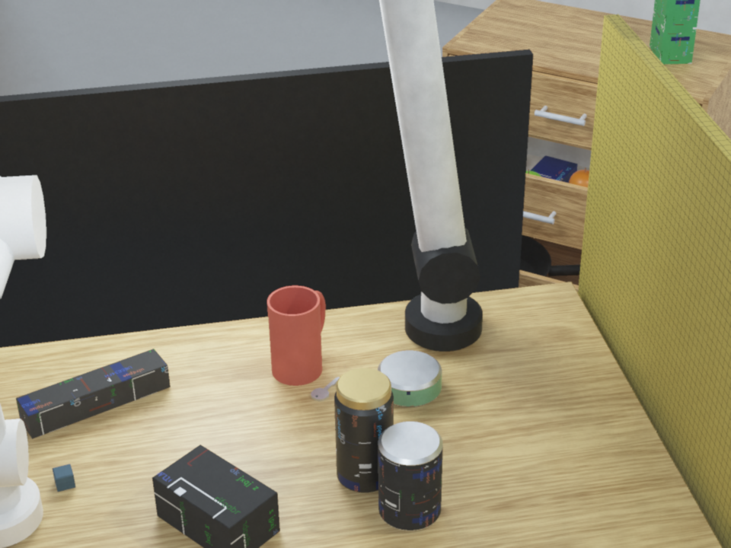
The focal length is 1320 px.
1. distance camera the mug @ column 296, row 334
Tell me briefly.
Depth: 1.71 metres.
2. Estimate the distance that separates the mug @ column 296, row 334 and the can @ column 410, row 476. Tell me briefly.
0.31 metres or so.
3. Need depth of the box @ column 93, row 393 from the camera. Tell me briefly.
Close to 1.69 metres.
